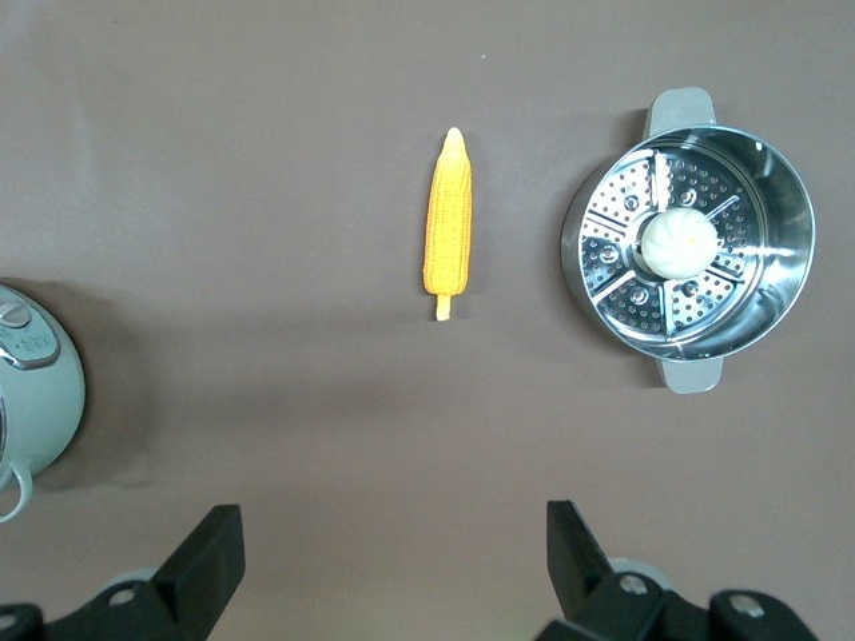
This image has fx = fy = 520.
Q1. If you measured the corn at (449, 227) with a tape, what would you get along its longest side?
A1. roughly 8.3 inches

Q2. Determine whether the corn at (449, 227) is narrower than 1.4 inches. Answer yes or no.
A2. no

